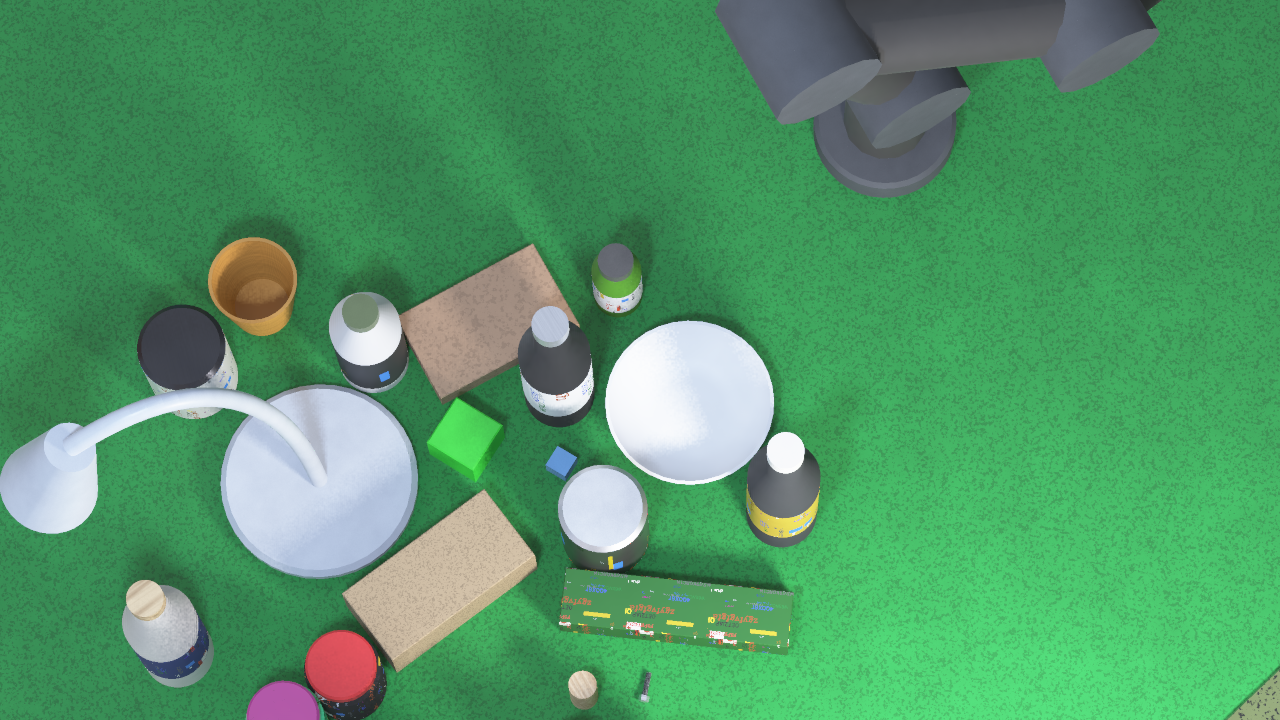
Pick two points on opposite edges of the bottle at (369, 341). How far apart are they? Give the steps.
Actual size ≈ 5.7 cm
Edges: (335, 351), (402, 333)
Apparent size = √((402 − 335)² + (351 − 333)²) = 69 px
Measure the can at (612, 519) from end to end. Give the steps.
Actual size ≈ 7.3 cm
Edges: (559, 519), (648, 519)
Apparent size = 648 − 559 = 89 px
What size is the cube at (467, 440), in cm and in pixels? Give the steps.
Actual size ≈ 5.2 cm
Edges: (439, 423), (492, 456)
Apparent size = √((492 − 439)² + (456 − 423)²) = 62 px
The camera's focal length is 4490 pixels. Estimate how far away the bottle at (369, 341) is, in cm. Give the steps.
Depth = focal length × actual size ÷ apparent size = 4490 × 5.7 ÷ 69 = 370.9 cm
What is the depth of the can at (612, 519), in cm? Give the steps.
Depth = focal length × actual size ÷ apparent size = 4490 × 7.3 ÷ 89 = 368.3 cm
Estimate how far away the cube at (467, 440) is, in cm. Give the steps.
Depth = focal length × actual size ÷ apparent size = 4490 × 5.2 ÷ 62 = 376.6 cm
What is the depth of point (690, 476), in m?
3.79
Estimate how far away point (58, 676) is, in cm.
378.0
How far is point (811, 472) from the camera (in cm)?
365.0
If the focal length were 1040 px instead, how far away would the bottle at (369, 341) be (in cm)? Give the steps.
Depth = focal length × actual size ÷ apparent size = 1040 × 5.7 ÷ 69 = 85.9 cm
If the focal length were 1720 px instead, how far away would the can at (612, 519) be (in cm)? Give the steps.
Depth = focal length × actual size ÷ apparent size = 1720 × 7.3 ÷ 89 = 141.1 cm
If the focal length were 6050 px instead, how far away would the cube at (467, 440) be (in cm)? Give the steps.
Depth = focal length × actual size ÷ apparent size = 6050 × 5.2 ÷ 62 = 507.4 cm
